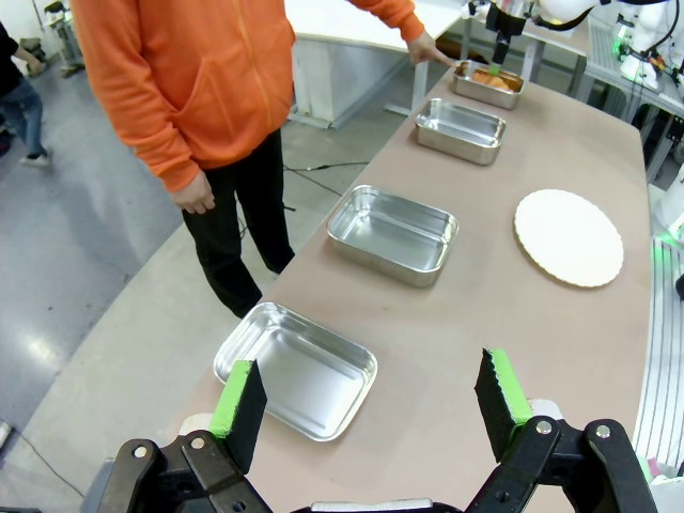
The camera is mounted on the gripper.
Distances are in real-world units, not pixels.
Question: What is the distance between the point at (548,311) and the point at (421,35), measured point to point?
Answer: Roughly 719 mm.

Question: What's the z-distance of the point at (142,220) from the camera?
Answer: Roughly 1938 mm.

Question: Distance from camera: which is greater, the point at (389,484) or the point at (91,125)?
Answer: The point at (91,125).

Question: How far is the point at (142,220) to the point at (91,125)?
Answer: Roughly 1562 mm.

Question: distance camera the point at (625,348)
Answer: Roughly 487 mm.

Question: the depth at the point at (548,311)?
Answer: Roughly 537 mm.

